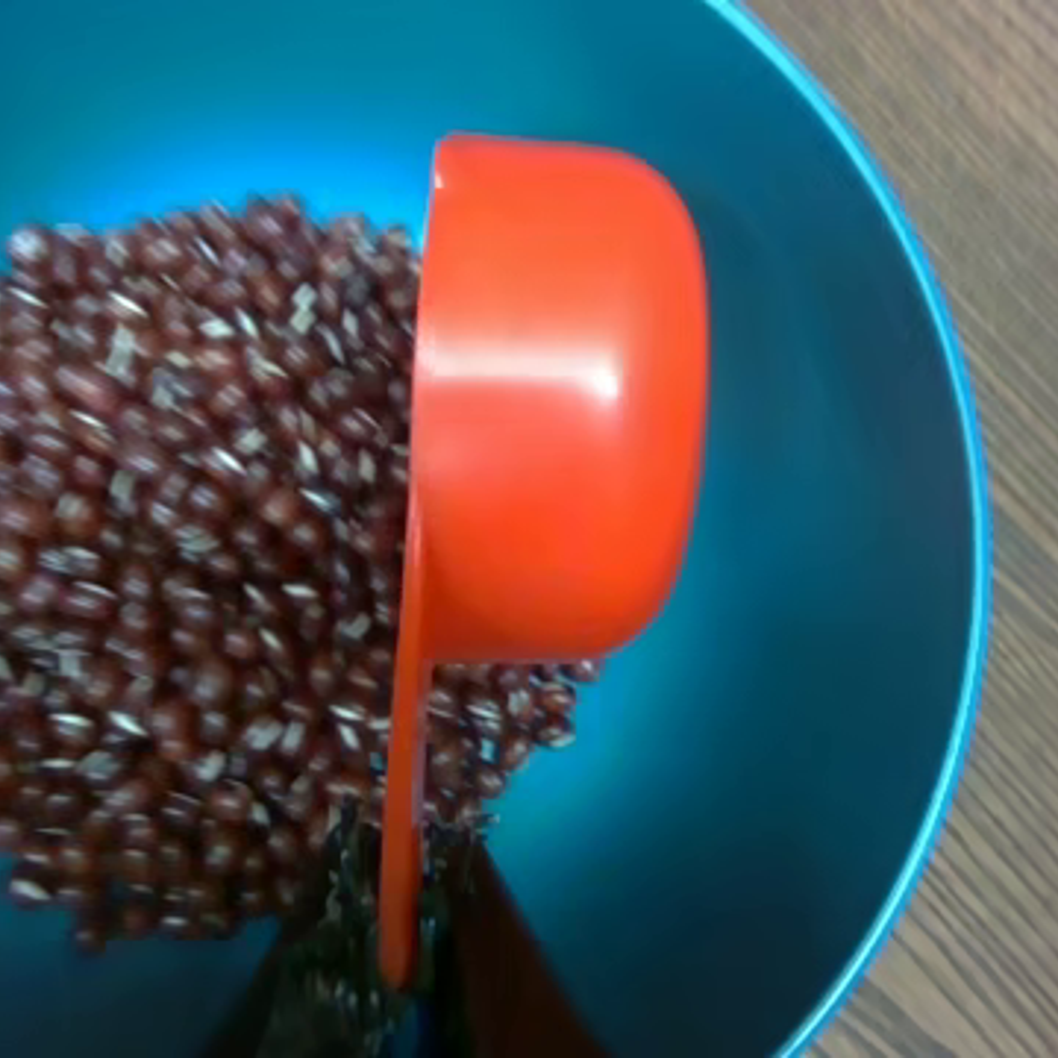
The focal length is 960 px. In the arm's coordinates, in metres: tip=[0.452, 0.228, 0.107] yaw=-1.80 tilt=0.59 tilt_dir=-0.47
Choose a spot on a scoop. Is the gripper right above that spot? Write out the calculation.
Scoop: at (562, 312)
Going straight down, the gripper lands at: (369, 796)
Gap right in the picture ≈ 0.013 m
Gap up in the picture ≈ 0.055 m
Picture right, in the arm's axes = (cos(yaw), sin(yaw)) = (cos(-1.80), sin(-1.80)) = (-0.227, -0.974)
Picture up, in the arm's axes = (-sin(yaw), cos(yaw)) = (0.974, -0.227)
Move = gap right · picture right + gap up · picture up = 0.013 · (-0.227, -0.974) + 0.055 · (0.974, -0.227) = (0.051, -0.025) m
Goal = tip + move = (0.452, 0.228) + (0.051, -0.025) = (0.503, 0.203) m
Length of the move = √(0.051² + (-0.025)²) = 0.057 m
Lined up (within 0.02 m)? 0.057 ≥ 0.02, so no
